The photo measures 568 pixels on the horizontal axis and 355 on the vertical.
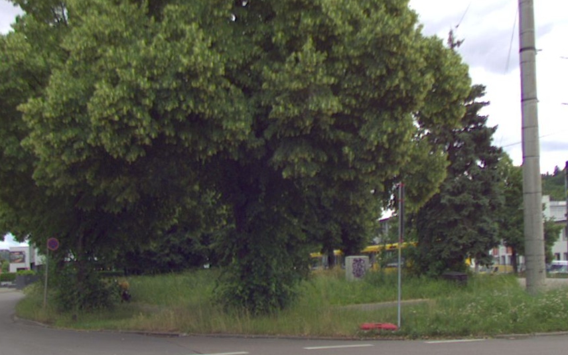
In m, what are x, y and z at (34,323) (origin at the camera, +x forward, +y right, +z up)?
(23.14, -9.17, -5.15)

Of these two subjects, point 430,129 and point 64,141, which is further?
point 430,129

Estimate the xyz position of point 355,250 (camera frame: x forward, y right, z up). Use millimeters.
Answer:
(39163, 4171, -4171)

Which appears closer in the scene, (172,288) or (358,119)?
(358,119)

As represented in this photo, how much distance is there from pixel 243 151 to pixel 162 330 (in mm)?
5048

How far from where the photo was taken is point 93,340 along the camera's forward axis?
16.5 m

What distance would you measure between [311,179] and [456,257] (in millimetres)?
16647

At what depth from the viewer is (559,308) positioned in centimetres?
1645

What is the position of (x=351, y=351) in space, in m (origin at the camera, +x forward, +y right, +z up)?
(13.10, 1.33, -3.35)

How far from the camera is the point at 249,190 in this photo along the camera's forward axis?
18.2 metres

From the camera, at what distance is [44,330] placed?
2159 cm

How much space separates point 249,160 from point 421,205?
6.14 m

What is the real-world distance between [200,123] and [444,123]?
7.23 m

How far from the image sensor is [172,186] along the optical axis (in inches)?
969

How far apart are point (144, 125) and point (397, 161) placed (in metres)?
6.06

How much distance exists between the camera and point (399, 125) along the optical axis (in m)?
15.8

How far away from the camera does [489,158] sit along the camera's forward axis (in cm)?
3163

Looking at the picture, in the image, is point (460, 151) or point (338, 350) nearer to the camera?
point (338, 350)

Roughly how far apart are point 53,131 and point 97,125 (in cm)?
219

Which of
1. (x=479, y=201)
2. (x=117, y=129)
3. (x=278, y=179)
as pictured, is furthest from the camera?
(x=479, y=201)

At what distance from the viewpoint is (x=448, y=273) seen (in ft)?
101

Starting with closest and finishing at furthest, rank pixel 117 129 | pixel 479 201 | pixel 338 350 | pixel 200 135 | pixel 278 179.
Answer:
1. pixel 338 350
2. pixel 117 129
3. pixel 200 135
4. pixel 278 179
5. pixel 479 201

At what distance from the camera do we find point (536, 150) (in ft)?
69.5
